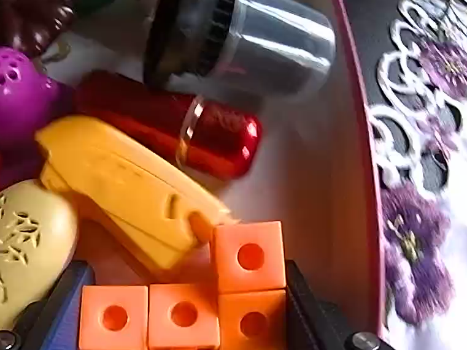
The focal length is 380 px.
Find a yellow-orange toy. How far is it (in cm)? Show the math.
Position in the image: (127, 189)
Edges: (98, 222), (156, 154)
Span in the image = sqrt((156 - 98)^2 + (222 - 154)^2) = 89 px
Physical span ≈ 2.8 cm
Distance from the camera = focal length * physical span / span in the image = 380 * 2.8 / 89 = 12.0 cm
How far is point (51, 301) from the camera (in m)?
0.093
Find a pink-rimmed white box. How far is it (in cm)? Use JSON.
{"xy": [364, 130], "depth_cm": 12.3}
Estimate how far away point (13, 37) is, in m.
0.141
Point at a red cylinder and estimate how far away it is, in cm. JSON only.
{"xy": [171, 121], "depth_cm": 12.9}
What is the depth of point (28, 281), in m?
0.099
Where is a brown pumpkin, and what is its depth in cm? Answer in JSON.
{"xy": [18, 8], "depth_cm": 14.7}
